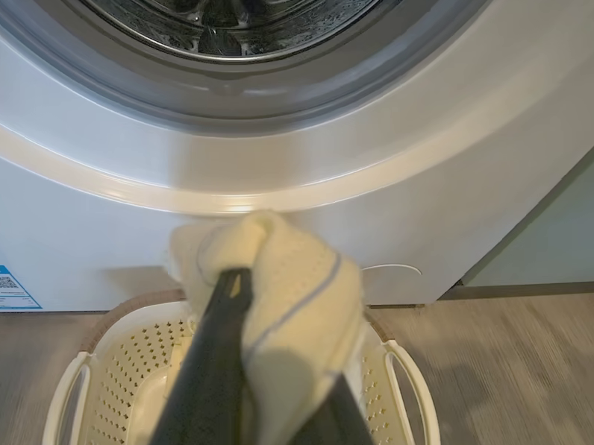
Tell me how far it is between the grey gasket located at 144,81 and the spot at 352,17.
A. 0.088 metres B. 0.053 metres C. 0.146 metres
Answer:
C.
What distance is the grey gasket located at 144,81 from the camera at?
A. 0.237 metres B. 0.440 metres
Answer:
A.
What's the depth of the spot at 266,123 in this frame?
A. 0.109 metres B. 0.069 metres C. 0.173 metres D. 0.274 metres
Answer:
D.
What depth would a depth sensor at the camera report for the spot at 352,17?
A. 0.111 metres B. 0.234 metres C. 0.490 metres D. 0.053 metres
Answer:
B.
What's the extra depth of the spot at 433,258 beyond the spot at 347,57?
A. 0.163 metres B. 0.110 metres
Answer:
A.
